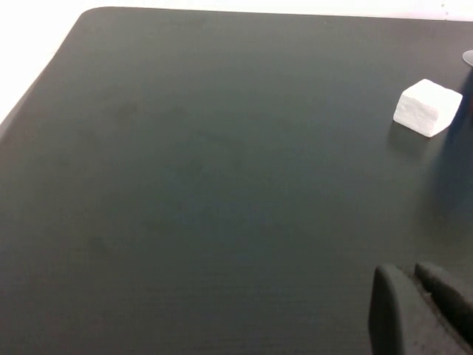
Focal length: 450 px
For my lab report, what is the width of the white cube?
Approx. 4.6 centimetres.
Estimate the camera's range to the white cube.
Approx. 35.2 centimetres.
